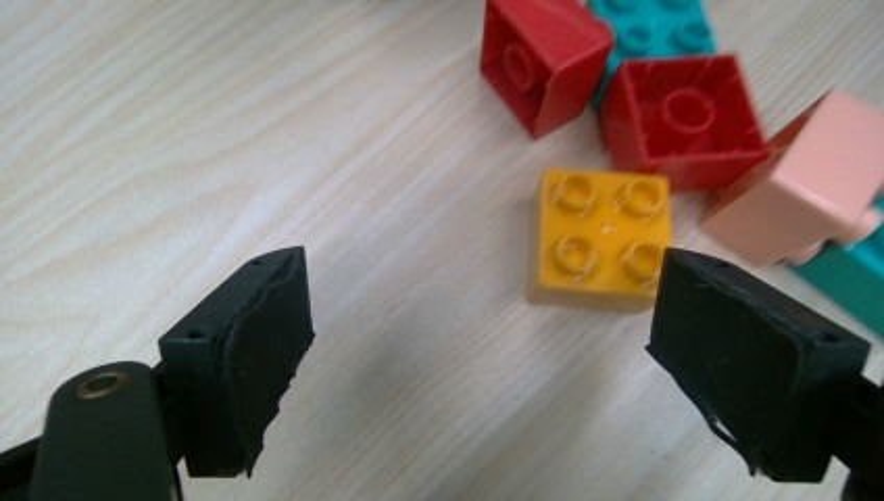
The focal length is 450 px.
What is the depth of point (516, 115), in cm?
14.3
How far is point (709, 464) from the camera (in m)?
0.111
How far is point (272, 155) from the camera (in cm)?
14.2
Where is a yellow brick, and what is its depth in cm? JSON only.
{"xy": [603, 236], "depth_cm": 11.0}
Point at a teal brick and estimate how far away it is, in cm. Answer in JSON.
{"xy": [651, 26], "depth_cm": 12.7}
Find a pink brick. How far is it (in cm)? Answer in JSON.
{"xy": [814, 182], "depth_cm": 9.9}
